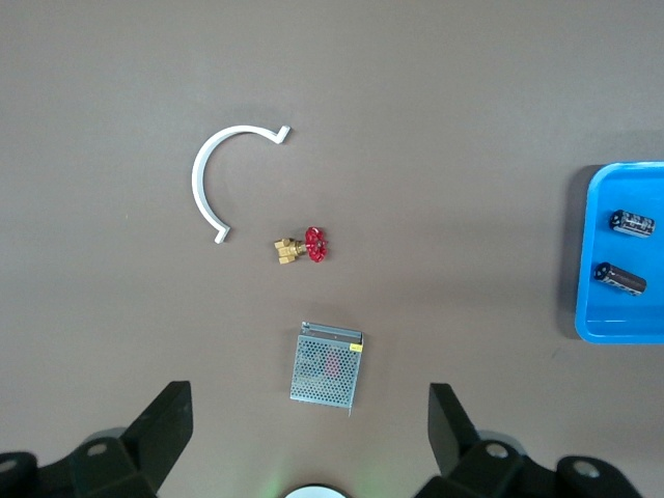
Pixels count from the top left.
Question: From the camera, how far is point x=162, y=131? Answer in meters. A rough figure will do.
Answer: 0.59 m

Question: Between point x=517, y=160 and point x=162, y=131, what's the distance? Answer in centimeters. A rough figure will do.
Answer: 52 cm

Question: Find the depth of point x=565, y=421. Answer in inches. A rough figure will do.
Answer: 26 in

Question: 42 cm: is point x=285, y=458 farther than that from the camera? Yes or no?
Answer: yes

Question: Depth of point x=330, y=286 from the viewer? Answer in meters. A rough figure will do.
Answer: 0.63 m

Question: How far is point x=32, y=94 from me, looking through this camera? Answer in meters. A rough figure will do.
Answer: 0.59 m

